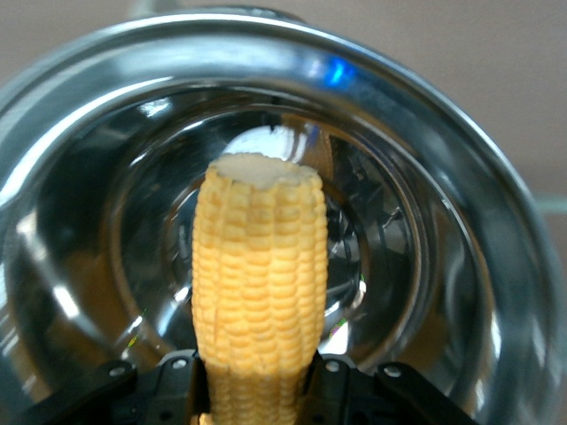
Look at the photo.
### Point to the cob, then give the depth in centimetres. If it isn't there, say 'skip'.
259,274, 11 centimetres

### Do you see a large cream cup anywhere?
No

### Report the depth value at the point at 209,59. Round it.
12 centimetres

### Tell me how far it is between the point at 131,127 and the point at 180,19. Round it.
5 centimetres

